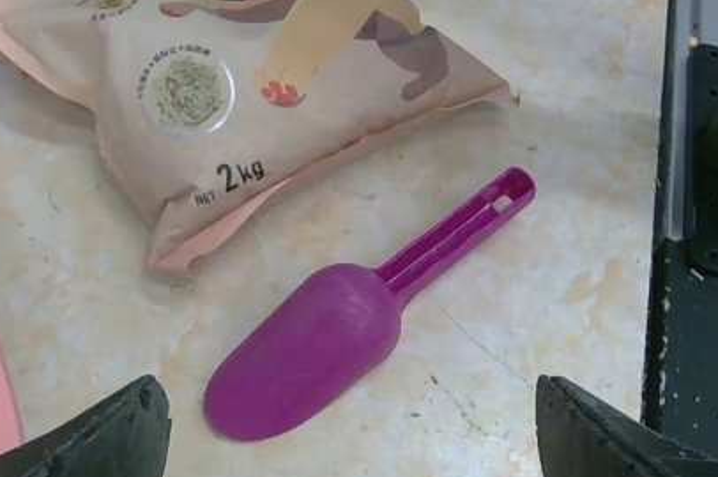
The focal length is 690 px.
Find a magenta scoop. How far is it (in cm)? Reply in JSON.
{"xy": [336, 324], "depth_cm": 34.9}
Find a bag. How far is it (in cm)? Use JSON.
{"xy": [243, 62], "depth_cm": 37.3}
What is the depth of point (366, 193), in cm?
43.3
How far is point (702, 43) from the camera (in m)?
0.516
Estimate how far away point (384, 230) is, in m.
0.421
